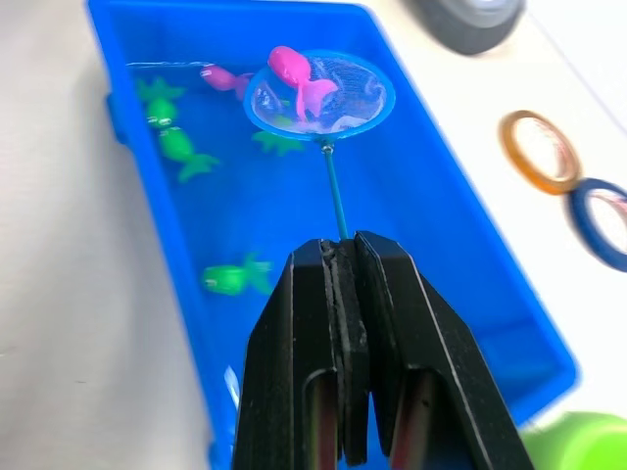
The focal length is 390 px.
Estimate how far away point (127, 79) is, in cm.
20.2
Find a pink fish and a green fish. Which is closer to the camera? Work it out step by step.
Pink fish: at (290, 66), depth ≈ 19.9 cm
Green fish: at (177, 147), depth ≈ 23.9 cm
Comparison: 19.9 < 23.9
Closer to the camera: pink fish
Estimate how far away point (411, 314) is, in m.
0.06
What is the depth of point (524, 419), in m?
0.19
